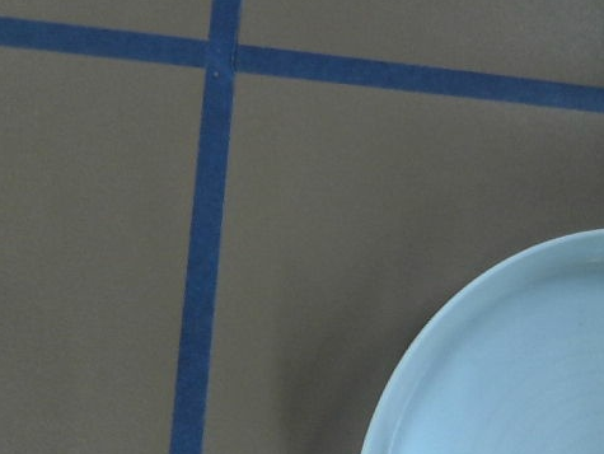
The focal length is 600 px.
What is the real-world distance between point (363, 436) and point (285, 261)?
64 mm

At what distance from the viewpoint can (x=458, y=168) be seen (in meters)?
0.214

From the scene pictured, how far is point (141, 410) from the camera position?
19.2 centimetres

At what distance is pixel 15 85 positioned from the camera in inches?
7.94

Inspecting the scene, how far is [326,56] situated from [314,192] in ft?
0.162

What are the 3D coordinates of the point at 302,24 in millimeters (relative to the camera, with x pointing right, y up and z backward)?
(0, 72, -215)

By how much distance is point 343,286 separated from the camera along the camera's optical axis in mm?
204

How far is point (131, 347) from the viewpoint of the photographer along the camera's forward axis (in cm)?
19.4

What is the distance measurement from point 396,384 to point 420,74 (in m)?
0.110

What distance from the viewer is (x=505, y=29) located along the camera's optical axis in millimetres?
223

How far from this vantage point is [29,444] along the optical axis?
0.187m

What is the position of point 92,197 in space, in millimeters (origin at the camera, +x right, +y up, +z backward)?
(-69, 10, -199)

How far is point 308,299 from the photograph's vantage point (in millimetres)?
202
